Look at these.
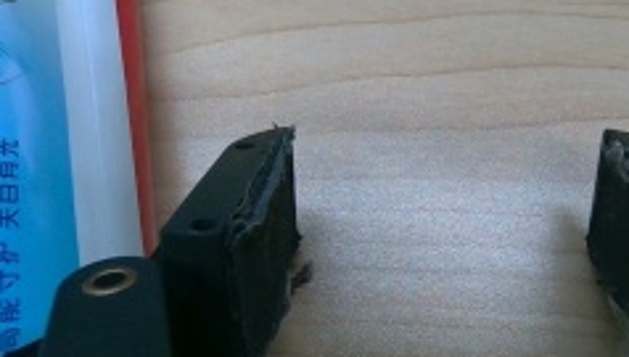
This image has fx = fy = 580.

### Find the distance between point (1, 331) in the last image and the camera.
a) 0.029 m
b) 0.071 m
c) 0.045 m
b)

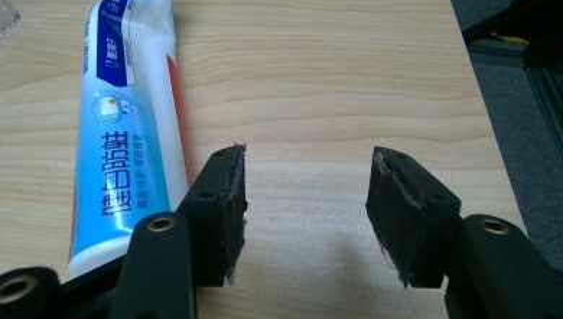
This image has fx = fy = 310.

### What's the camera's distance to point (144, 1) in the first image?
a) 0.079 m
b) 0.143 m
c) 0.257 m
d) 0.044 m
b)

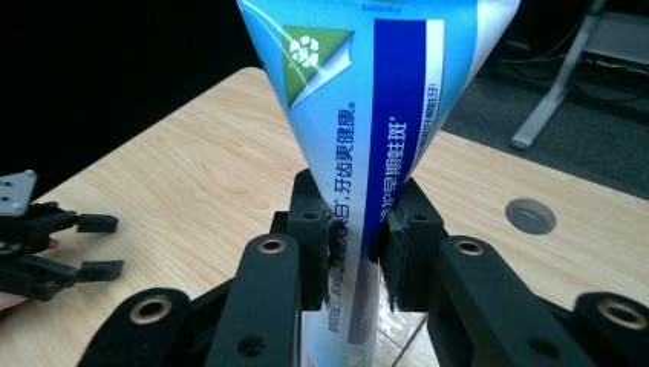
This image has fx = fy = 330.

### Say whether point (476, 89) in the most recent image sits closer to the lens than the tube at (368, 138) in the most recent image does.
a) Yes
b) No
b)

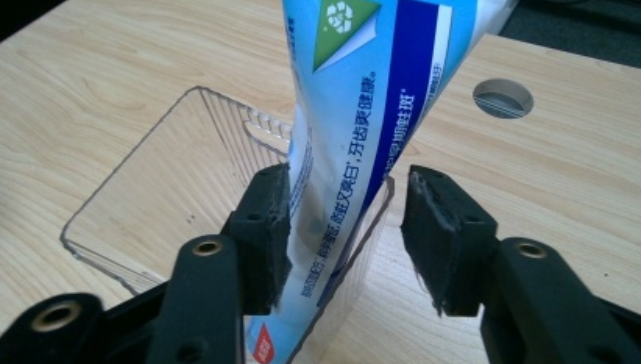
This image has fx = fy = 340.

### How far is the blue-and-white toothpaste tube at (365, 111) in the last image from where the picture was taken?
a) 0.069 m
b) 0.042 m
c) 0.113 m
a)

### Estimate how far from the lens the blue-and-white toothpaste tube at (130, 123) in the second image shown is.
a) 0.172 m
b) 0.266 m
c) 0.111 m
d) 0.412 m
c)

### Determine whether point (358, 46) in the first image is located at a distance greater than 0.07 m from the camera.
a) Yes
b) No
a)

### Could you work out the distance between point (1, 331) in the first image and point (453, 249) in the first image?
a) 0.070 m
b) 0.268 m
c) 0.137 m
a)

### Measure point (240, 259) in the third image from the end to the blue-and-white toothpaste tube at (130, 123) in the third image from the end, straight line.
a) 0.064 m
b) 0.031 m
a)

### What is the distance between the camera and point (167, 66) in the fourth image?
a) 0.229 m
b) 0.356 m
b)

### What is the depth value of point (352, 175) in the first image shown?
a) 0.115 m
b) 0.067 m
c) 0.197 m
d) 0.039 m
a)

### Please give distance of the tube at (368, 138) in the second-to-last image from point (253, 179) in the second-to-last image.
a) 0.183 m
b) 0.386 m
b)

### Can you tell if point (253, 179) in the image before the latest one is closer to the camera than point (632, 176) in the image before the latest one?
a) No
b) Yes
b)

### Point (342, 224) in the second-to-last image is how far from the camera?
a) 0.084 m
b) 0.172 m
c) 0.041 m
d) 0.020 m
a)

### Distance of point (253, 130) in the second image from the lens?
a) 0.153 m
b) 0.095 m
a)

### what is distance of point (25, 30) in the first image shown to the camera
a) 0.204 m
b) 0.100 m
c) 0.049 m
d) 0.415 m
b)

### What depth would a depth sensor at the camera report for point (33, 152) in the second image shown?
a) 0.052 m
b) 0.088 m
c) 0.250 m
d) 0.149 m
d)

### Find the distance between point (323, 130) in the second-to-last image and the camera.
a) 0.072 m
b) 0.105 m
a)

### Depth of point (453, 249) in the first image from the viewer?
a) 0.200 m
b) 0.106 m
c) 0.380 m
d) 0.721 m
b)

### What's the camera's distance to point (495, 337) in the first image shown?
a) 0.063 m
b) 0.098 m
b)

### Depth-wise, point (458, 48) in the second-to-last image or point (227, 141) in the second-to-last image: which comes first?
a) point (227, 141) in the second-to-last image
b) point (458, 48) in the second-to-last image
b)

